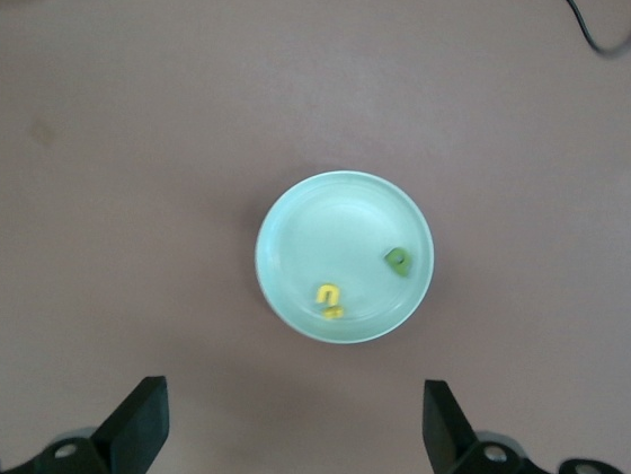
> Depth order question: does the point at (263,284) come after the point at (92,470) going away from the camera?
yes
